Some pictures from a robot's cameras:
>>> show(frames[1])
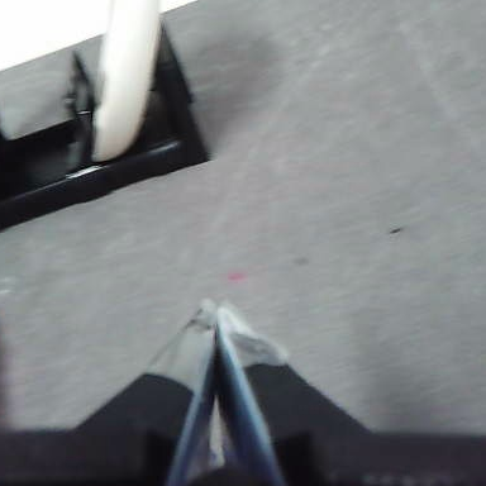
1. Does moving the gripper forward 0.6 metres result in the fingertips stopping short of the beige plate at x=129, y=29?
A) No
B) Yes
A
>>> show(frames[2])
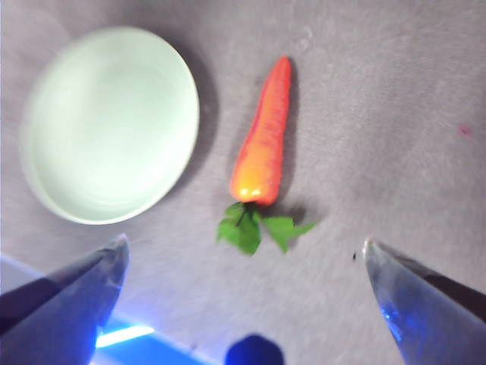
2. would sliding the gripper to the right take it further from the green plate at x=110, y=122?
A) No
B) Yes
B
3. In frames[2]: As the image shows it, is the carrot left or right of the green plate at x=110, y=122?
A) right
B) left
A
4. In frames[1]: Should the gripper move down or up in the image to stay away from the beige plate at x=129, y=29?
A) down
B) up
A
